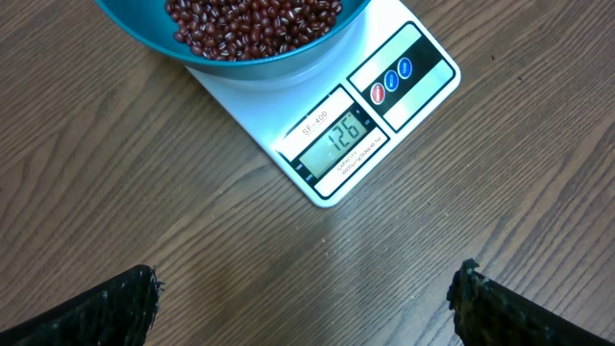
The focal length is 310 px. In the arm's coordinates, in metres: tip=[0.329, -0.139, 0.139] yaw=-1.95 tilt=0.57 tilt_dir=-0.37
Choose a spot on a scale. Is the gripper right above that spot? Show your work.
Scale: at (385, 106)
Spot straight below the gripper: (308, 239)
Offset right in the image ≈ 0.055 m
Offset up in the image ≈ 0.099 m
Image right, in the arm's axes = (cos(yaw), sin(yaw)) = (cos(-1.95), sin(-1.95)) = (-0.370, -0.929)
Image up, in the arm's axes = (-sin(yaw), cos(yaw)) = (0.929, -0.370)
Move = offset right × image right + offset up × image up = 0.055 × (-0.370, -0.929) + 0.099 × (0.929, -0.370) = (0.072, -0.088) m
Target = tip + move = (0.329, -0.139) + (0.072, -0.088) = (0.401, -0.227) m
Distance to move = √(0.072² + (-0.088)²) = 0.114 m
Lined up (within 0.02 m)? 0.114 ≥ 0.02, so no
